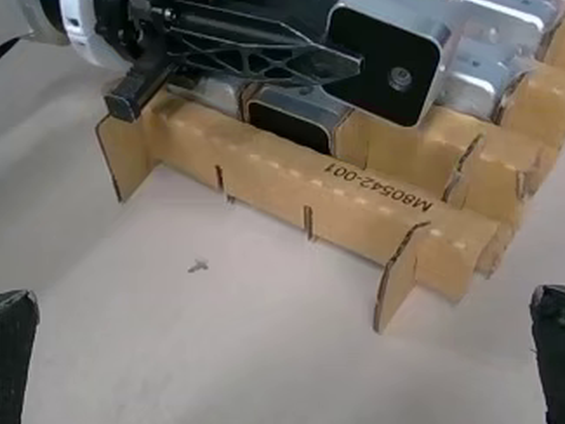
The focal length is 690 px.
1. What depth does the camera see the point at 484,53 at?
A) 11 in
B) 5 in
A) 11 in
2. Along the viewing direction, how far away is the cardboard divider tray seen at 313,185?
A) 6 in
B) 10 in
B) 10 in
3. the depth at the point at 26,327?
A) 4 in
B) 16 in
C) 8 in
A) 4 in
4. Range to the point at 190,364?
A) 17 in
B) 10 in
B) 10 in
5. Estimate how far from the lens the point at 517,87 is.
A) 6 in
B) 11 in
B) 11 in
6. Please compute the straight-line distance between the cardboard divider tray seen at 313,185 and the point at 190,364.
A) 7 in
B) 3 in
B) 3 in
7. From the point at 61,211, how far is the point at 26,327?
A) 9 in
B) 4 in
A) 9 in
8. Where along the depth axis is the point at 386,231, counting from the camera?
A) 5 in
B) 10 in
B) 10 in
